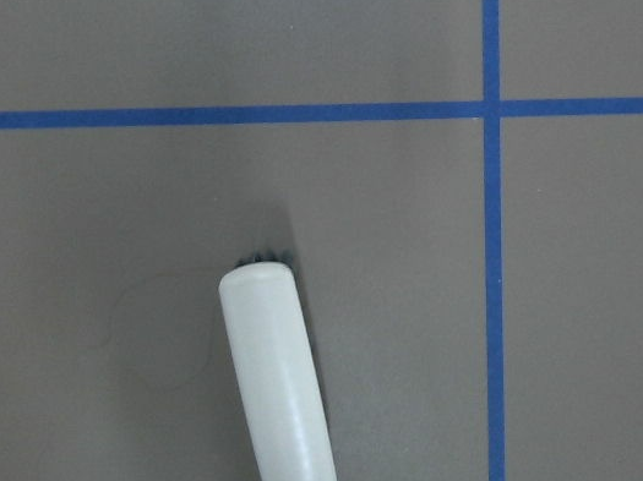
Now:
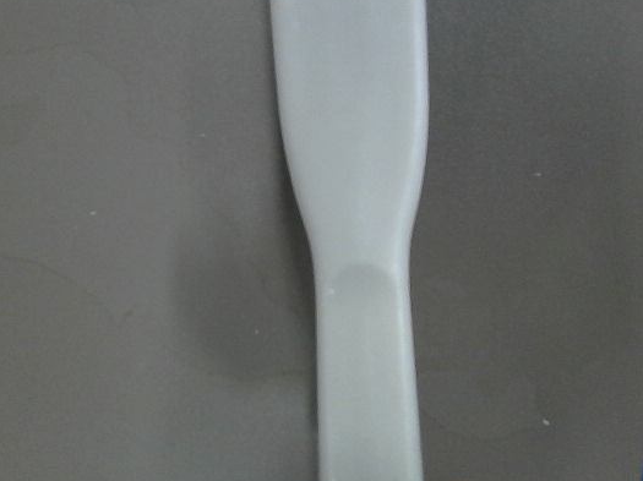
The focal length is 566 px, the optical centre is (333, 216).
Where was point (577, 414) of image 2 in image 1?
out of view
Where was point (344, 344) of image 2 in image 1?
out of view
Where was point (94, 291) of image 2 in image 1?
out of view
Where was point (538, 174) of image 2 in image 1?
[405, 450]
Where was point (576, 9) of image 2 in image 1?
[411, 359]
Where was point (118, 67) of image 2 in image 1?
[158, 429]
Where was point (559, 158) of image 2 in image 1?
[415, 440]
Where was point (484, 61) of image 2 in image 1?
[366, 394]
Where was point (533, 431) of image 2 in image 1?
out of view
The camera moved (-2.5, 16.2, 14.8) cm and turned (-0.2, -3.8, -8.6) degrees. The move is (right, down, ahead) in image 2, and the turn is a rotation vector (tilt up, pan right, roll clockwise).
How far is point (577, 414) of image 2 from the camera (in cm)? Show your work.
Same point in image 1: out of view, so can't triangulate
Estimated depth ≈ 19.6 cm
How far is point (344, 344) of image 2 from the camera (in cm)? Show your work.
Same point in image 1: out of view, so can't triangulate
Estimated depth ≈ 13.9 cm
